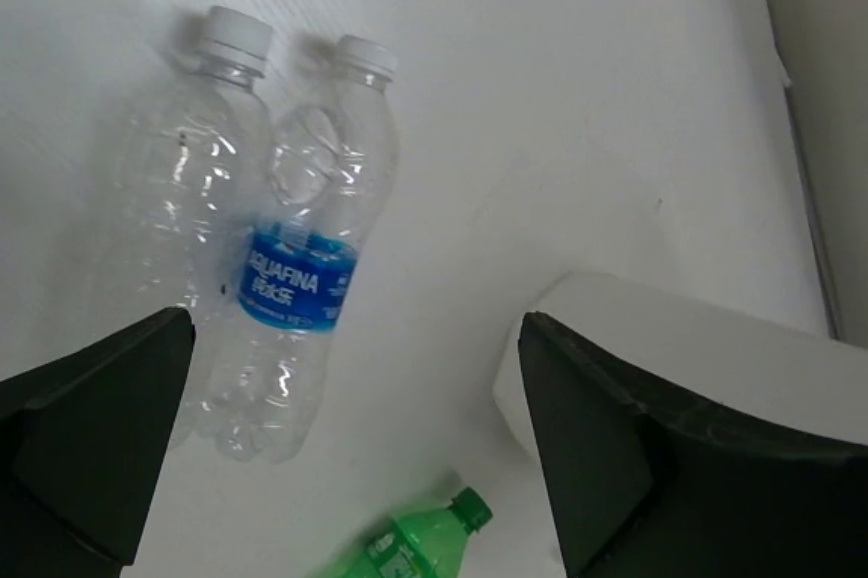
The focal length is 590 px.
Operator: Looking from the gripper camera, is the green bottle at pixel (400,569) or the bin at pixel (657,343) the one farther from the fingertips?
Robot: green bottle
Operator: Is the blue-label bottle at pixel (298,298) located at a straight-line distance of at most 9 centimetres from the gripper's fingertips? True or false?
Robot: False.
